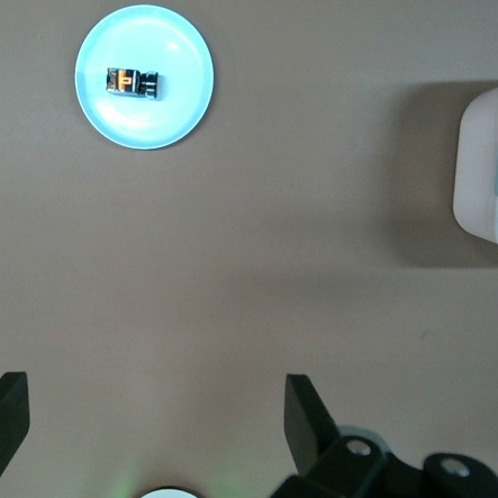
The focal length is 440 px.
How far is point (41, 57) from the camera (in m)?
0.593
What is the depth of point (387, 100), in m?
0.588
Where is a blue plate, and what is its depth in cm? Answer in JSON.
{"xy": [142, 37], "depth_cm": 57.7}
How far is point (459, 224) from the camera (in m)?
0.613
